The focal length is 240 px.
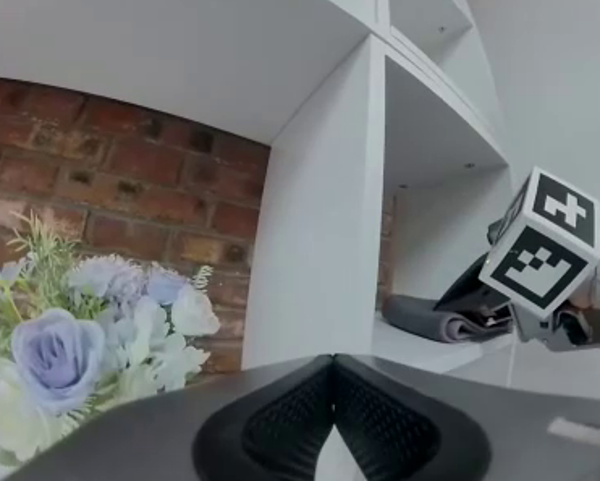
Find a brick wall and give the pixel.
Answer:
(65,167)

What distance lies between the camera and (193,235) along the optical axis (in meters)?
0.377

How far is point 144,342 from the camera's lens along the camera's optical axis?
0.140 metres

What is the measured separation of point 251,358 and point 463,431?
0.871 feet

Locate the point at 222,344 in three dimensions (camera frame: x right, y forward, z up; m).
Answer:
(-0.130, 0.383, -0.169)

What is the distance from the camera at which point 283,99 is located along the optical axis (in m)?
0.259

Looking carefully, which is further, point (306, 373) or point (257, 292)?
point (257, 292)

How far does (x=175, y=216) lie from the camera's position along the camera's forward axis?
366 millimetres

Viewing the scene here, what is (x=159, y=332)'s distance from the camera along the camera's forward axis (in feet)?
0.505

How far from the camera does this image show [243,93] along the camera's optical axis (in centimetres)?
25.6

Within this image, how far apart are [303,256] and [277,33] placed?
0.192m

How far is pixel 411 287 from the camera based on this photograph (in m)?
0.401

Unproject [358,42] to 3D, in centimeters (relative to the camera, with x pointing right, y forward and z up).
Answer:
(4.4, 16.8, 16.7)

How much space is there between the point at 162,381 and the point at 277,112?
0.967 ft

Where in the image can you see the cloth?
[434, 316]

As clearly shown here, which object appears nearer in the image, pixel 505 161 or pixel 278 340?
pixel 278 340

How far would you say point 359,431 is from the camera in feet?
0.275

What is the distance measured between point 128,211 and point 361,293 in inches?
14.22

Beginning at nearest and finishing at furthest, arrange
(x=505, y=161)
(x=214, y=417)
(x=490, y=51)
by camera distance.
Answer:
(x=214, y=417), (x=505, y=161), (x=490, y=51)
